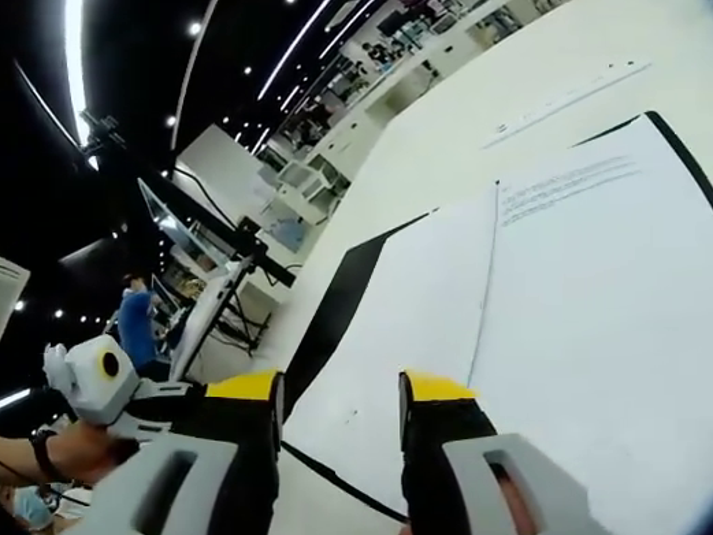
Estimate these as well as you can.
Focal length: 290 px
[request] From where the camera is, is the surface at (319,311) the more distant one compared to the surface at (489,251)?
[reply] yes
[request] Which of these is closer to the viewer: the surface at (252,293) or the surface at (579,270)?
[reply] the surface at (579,270)
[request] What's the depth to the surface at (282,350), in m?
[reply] 0.444 meters
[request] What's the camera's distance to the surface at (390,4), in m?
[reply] 3.791 meters
